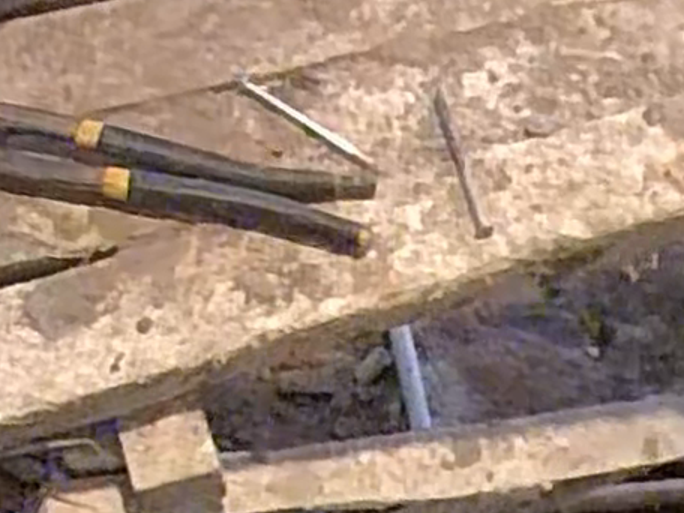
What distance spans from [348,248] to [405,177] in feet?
0.151

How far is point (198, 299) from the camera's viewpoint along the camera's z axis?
1.456 feet

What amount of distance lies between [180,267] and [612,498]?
99.8cm

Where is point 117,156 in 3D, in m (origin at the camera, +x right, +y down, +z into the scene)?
(-0.095, -0.042, 0.452)

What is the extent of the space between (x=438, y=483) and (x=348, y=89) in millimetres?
219

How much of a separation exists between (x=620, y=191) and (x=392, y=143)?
10.1 centimetres

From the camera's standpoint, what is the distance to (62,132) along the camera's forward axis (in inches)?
17.70

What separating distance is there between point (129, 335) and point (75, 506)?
9.9 centimetres

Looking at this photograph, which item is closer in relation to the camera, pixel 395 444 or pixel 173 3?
pixel 173 3

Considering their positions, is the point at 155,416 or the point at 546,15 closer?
the point at 155,416

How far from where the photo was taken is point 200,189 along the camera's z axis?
17.84 inches

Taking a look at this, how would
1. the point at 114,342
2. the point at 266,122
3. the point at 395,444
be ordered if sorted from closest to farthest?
1. the point at 114,342
2. the point at 266,122
3. the point at 395,444

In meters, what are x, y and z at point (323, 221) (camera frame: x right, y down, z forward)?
(-0.008, -0.015, 0.455)

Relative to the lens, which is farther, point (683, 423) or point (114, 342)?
point (683, 423)

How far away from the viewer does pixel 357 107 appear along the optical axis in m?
0.491

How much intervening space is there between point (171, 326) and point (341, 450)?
0.160 meters

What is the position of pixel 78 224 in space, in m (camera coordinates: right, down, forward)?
(-0.110, -0.014, 0.448)

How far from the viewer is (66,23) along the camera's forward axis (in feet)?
1.608

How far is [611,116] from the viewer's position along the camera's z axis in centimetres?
49.8

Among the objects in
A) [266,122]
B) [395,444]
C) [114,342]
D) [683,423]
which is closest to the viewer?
[114,342]

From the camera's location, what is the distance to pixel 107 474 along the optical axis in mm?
490

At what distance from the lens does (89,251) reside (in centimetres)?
44.7

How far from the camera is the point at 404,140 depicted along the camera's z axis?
0.488 metres
